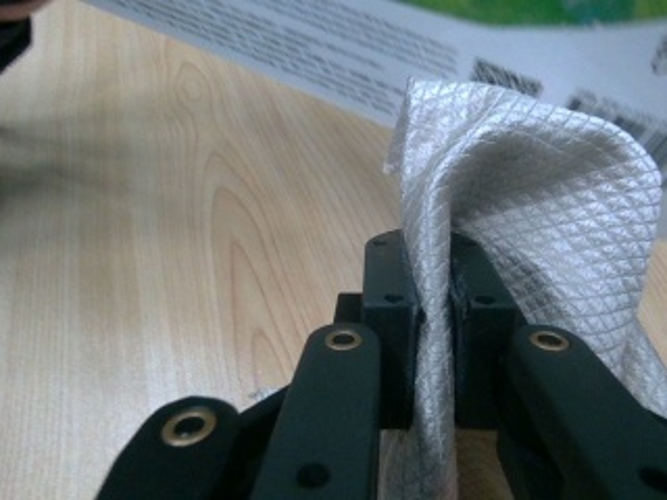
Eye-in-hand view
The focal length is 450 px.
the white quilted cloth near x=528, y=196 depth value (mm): 100
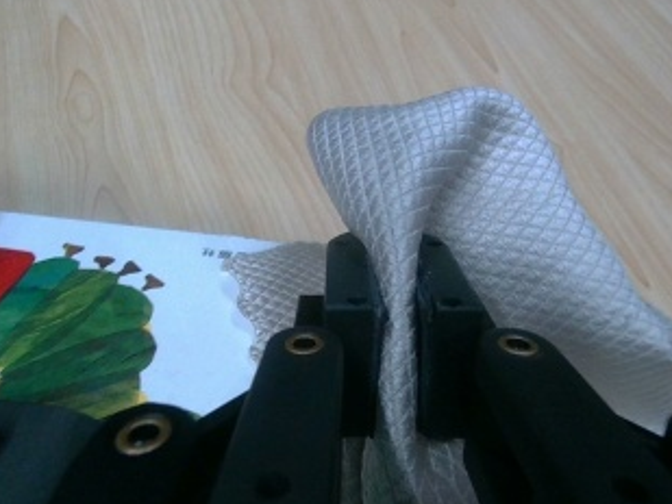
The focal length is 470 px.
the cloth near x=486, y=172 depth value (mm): 116
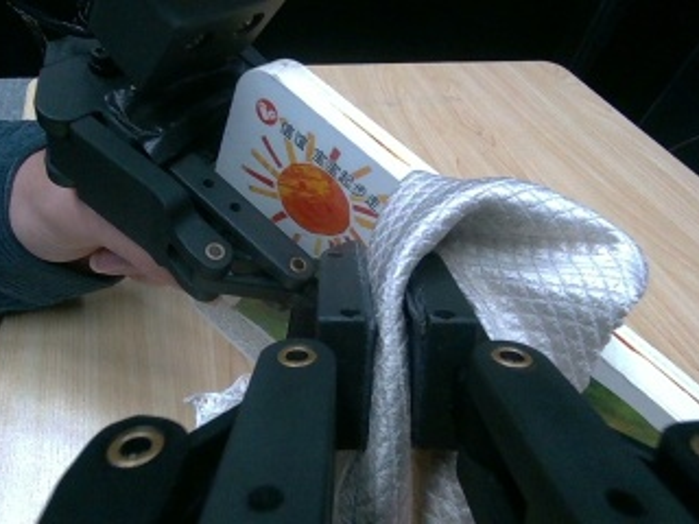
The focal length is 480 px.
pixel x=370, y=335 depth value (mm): 78
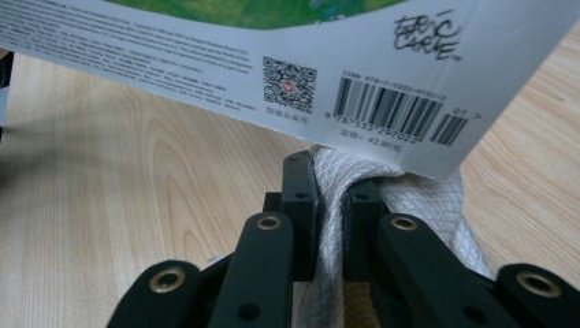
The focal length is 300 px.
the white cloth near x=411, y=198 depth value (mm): 99
